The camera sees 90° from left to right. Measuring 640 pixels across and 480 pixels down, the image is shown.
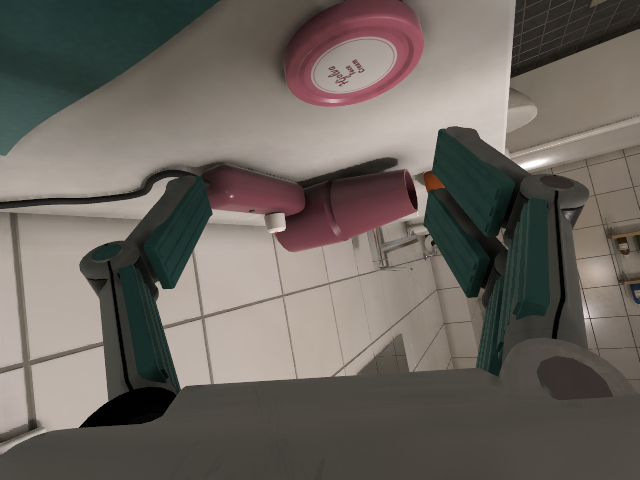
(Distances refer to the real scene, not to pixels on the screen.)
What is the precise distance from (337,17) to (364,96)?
0.064m

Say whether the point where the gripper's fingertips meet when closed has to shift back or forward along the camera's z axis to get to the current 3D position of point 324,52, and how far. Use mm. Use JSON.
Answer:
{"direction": "forward", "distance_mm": 19}

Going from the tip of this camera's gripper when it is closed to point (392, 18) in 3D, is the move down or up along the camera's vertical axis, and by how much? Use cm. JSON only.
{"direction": "up", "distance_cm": 7.5}

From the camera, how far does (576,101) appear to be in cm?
171.1

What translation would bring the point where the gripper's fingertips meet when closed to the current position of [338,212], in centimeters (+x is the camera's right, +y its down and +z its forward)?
(2.0, -1.4, 22.3)

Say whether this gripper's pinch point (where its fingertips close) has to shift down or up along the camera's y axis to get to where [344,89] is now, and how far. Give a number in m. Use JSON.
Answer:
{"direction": "up", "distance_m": 0.069}

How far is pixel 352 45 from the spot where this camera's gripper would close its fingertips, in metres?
0.076

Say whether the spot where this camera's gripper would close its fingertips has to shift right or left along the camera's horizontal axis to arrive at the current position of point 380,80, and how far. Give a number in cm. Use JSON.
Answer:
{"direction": "right", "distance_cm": 3.4}

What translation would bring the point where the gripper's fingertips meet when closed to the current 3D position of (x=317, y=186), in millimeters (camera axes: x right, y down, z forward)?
(-3, -46, 248)

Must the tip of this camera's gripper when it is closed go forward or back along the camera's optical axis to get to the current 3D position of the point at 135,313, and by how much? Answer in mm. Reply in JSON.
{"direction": "back", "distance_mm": 57}

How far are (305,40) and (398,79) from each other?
0.065 meters

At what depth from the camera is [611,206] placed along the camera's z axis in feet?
7.170

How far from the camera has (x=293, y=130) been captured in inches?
9.43

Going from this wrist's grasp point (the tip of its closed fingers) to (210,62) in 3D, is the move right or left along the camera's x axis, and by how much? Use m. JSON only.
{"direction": "left", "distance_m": 0.051}

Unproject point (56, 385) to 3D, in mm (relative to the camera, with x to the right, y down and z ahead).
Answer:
(-252, 139, 309)

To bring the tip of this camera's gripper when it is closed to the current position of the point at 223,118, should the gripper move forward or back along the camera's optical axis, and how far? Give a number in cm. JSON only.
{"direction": "forward", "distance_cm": 7.5}

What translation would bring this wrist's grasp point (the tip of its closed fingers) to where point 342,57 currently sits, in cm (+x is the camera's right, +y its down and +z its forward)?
(1.1, -7.1, 2.5)

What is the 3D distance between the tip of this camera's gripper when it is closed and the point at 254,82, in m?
0.089

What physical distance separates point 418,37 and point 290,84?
0.064 meters

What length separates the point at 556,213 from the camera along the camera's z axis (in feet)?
0.239
